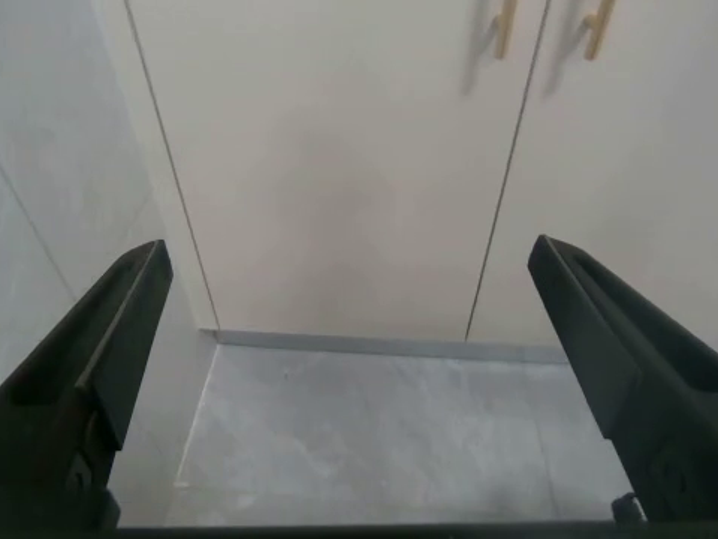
How far is the floor at <349, 434> from point <264, 139>? Answer in a sentence.
As the crow flies, the floor at <349, 434> to point <264, 139> is 46.5 cm.

Find the depth of point <275, 201>. Answer in a sentence.
Point <275, 201> is at a depth of 56.7 cm.

From where this photo was taken, how far away is the floor at <349, 434>? Answer in a sentence.
The camera is separated from the floor at <349, 434> by 75.0 cm.

